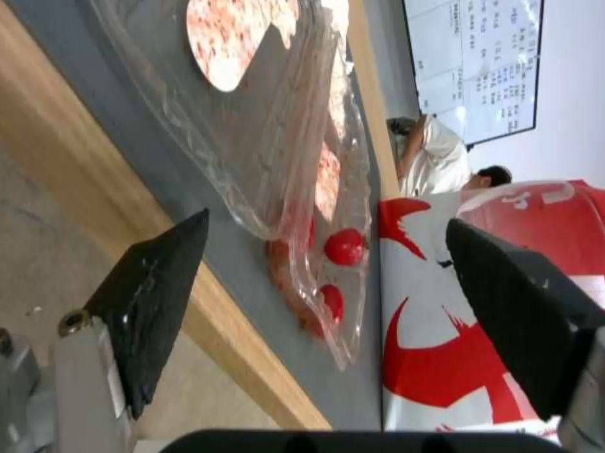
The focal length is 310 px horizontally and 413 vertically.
In camera coordinates, the spot at pixel (503,112) has a depth of 2793 millimeters.
The spot at pixel (50,81) has a depth from the camera of 89 millimeters.
The range from the camera to the spot at pixel (397,298) is 442 millimeters.
Between the spot at pixel (397,298) and the spot at pixel (309,27), the distance is 293 millimeters.
The spot at pixel (309,27) appears at a camera distance of 292 millimeters.
